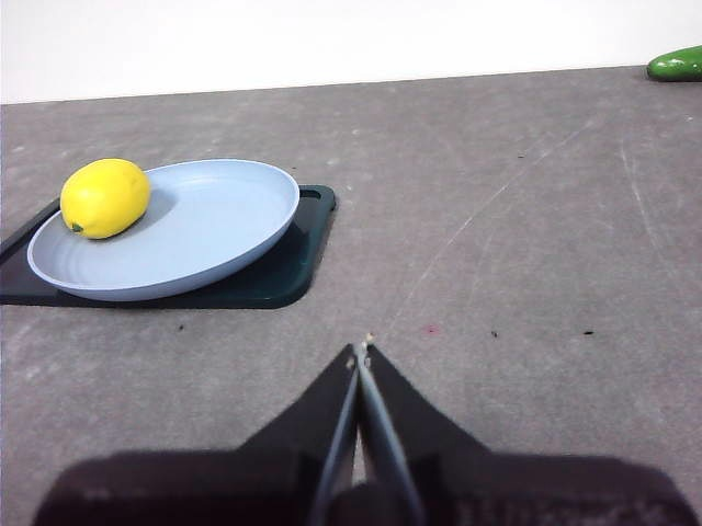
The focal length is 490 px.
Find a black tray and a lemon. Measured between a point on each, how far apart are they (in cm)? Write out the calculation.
Black tray: pixel (276, 279), depth ≈ 34.3 cm
Lemon: pixel (105, 194), depth ≈ 37.7 cm
Gap in the image plane ≈ 14.9 cm
Depth gap = 37.7 − 34.3 = 3.4 cm
Distance = √(gap in the image plane² + depth gap²) = √(14.9² + 3.4²) = 15.3 cm
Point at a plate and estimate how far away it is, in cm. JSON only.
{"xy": [217, 213], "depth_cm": 42.0}
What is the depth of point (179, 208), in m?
0.43
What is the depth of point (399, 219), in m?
0.41
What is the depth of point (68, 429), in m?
0.26
